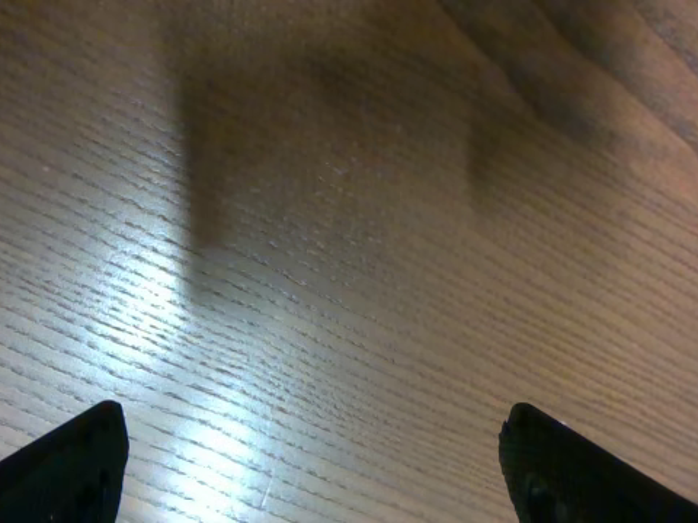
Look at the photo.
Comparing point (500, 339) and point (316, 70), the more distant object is point (500, 339).
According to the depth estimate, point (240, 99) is 13cm from the camera.
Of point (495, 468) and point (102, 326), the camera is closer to point (102, 326).
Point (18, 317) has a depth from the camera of 13cm.
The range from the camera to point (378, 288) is 15cm.
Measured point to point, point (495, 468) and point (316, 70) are 15cm apart.
